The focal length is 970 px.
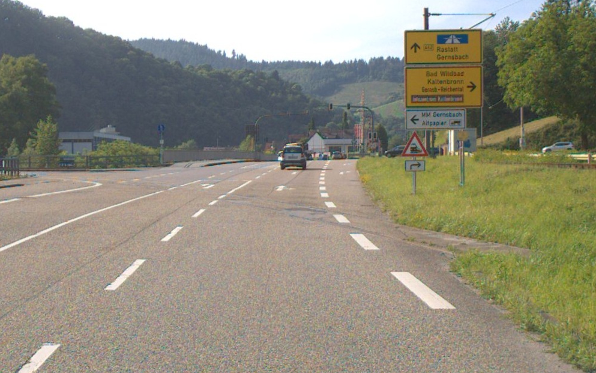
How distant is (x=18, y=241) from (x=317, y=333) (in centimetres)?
796

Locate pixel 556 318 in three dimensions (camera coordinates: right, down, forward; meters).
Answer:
(2.20, 1.06, 8.39)

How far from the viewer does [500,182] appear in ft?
79.8

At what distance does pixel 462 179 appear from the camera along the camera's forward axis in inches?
1050

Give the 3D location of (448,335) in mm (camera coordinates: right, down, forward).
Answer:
(1210, 1145, 7923)

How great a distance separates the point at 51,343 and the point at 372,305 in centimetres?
328

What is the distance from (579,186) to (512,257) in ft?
34.2

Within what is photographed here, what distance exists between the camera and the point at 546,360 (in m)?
7.09

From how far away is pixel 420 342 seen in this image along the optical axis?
24.9ft

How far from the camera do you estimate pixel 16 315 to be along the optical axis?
832cm

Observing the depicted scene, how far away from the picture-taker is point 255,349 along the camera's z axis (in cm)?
721

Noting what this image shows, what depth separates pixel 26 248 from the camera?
13.4 meters

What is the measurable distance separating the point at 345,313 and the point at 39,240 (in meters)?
7.30

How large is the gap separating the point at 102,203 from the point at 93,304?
14.9 meters

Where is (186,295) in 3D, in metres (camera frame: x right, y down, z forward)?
(-1.12, 1.04, 9.77)

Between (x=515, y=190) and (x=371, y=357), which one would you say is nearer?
(x=371, y=357)

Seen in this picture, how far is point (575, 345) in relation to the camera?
749 centimetres

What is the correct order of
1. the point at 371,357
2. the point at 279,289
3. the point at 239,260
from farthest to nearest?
the point at 239,260
the point at 279,289
the point at 371,357

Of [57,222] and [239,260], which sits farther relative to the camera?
[57,222]

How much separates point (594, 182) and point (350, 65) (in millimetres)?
10598

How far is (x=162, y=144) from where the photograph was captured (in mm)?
76656

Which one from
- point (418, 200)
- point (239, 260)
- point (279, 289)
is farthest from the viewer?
point (418, 200)

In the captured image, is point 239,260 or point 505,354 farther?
point 239,260
